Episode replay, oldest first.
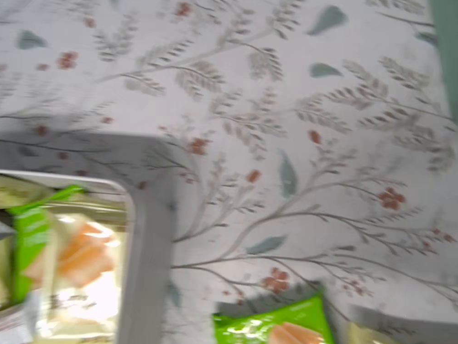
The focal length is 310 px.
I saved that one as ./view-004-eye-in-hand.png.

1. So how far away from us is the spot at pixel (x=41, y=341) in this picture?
Roughly 16.2 centimeters.
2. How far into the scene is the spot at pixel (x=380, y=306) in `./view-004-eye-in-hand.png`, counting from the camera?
Maybe 18.4 centimeters.
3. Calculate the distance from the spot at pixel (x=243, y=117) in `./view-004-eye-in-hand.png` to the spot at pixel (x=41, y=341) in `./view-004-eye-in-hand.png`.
They're about 18.1 centimeters apart.
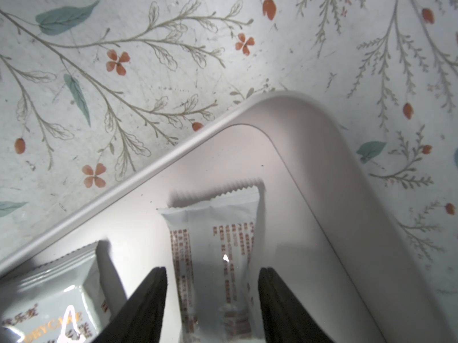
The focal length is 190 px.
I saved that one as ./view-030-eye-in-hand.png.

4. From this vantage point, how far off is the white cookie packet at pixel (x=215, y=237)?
It's roughly 10.2 centimeters from the lens.
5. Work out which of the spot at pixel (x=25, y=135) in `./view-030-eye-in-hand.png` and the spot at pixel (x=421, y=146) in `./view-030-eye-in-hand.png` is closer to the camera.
The spot at pixel (x=25, y=135) in `./view-030-eye-in-hand.png`, I think.
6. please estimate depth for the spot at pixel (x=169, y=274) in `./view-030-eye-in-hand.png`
The camera is 11.2 centimeters from the spot at pixel (x=169, y=274) in `./view-030-eye-in-hand.png`.
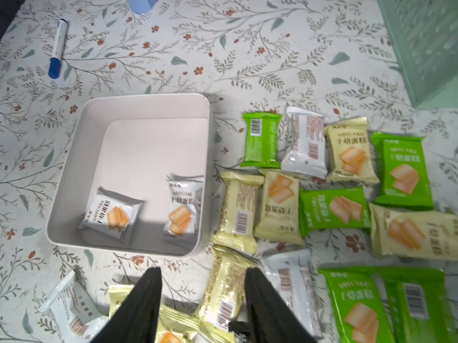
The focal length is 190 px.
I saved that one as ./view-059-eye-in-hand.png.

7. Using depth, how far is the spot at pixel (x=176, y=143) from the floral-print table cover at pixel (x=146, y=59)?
I get 18.5 centimeters.
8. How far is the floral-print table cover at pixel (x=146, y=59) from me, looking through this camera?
Estimated at 34.5 centimeters.
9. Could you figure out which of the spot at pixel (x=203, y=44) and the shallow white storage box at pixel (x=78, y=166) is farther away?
The farther one is the spot at pixel (x=203, y=44).
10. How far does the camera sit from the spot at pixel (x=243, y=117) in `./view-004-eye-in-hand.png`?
Around 23.8 centimeters.
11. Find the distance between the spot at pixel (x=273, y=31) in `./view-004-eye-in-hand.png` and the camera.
Maybe 25.3 centimeters.
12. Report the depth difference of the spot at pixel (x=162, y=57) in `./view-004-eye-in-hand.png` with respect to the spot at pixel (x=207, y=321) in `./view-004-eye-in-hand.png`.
Roughly 6.4 centimeters farther from the camera.
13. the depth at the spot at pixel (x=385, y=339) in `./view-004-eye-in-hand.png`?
About 16.8 centimeters.
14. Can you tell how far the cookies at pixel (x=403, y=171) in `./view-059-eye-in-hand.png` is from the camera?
The cookies at pixel (x=403, y=171) in `./view-059-eye-in-hand.png` sits about 25.3 centimeters away.
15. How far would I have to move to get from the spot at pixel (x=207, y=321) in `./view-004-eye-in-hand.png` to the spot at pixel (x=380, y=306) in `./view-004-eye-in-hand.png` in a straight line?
That's roughly 11.3 centimeters.
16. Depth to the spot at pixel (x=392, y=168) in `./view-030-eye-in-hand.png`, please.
I'd estimate 13.9 centimeters.
